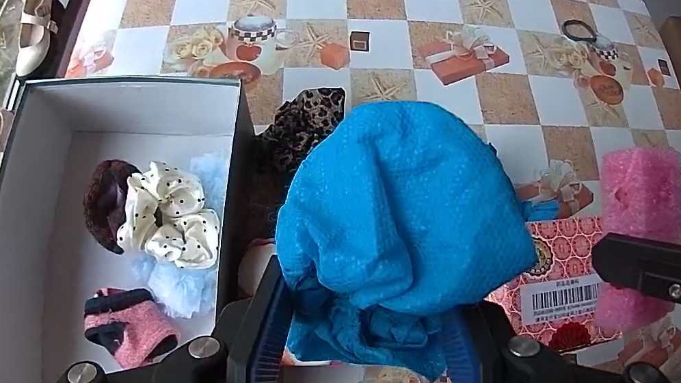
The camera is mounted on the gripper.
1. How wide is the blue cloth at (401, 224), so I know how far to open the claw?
Just about 4.8cm.
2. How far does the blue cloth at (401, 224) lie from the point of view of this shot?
It's roughly 9.2cm from the lens.
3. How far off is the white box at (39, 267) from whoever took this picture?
Close to 29.0cm.
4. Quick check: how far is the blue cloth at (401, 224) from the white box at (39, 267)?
I'd say 37.0cm.
